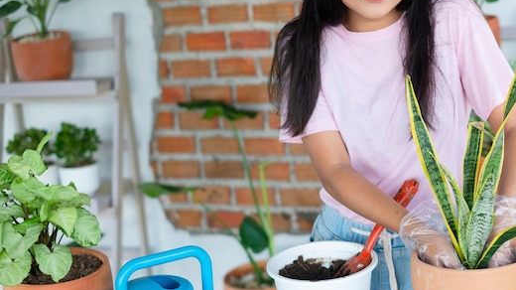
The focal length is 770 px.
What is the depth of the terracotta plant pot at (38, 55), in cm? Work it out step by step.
Opposite edges: (12, 55), (73, 55)
Actual size parallel to the image plane ~ 20.4 cm
Apparent size = 73 - 12 = 61 px
Depth = focal length * actual size / apparent size = 770 * 20.4 / 61 = 257.5 cm
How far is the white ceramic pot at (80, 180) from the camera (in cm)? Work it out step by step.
Opposite edges: (59, 179), (99, 179)
Actual size parallel to the image plane ~ 13.8 cm
Apparent size = 99 - 59 = 40 px
Depth = focal length * actual size / apparent size = 770 * 13.8 / 40 = 265.6 cm
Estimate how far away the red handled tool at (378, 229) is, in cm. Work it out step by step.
Opposite edges: (417, 180), (346, 275)
Actual size parallel to the image plane ~ 18.2 cm
Apparent size = sqrt((417 - 346)**2 + (275 - 180)**2) = 119 px
Depth = focal length * actual size / apparent size = 770 * 18.2 / 119 = 117.8 cm
